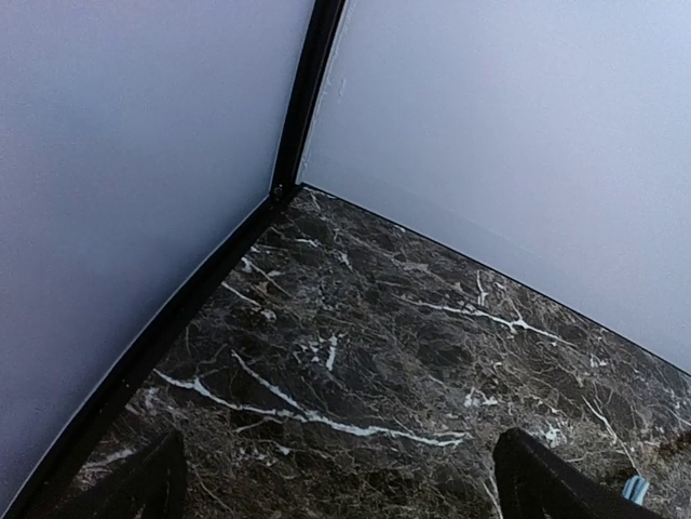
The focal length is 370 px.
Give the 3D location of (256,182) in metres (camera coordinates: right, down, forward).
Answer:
(-0.110, -0.108, 0.494)

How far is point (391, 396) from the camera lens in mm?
327

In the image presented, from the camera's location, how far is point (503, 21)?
13.80 inches

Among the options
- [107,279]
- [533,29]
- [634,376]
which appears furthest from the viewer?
[634,376]

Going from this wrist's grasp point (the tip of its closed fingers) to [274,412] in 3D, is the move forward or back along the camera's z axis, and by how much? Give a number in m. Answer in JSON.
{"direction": "forward", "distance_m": 0.195}

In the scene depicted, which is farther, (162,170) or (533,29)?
(533,29)

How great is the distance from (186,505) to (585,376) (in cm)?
49.2

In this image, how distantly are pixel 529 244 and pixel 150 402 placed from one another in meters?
0.522

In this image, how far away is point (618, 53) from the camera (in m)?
0.314

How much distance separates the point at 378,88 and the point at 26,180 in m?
0.423

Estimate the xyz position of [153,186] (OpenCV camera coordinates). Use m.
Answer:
(-0.151, -0.062, 0.279)

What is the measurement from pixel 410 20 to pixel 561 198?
1.029 ft

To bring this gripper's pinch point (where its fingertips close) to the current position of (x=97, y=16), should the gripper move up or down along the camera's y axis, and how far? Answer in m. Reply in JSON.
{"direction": "up", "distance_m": 0.188}

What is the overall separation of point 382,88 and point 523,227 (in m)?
0.280

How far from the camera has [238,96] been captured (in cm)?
34.4

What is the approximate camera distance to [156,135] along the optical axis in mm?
252

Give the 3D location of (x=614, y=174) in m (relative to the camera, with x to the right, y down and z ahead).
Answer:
(0.382, -0.118, 0.400)

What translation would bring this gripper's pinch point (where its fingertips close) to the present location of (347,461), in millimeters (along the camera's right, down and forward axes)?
(6, 108, 179)

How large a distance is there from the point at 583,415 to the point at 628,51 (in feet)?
1.499

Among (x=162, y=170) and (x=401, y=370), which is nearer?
(x=162, y=170)

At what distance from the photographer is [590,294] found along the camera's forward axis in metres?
0.509

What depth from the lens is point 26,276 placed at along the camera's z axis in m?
0.172

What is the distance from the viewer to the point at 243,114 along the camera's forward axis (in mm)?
372

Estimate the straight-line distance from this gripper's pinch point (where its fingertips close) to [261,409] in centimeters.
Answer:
21.5

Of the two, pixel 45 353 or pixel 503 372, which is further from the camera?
pixel 503 372

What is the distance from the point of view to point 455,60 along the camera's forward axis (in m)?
0.402

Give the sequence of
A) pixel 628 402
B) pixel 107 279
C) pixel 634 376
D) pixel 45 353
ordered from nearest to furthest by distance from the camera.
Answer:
pixel 45 353
pixel 107 279
pixel 628 402
pixel 634 376
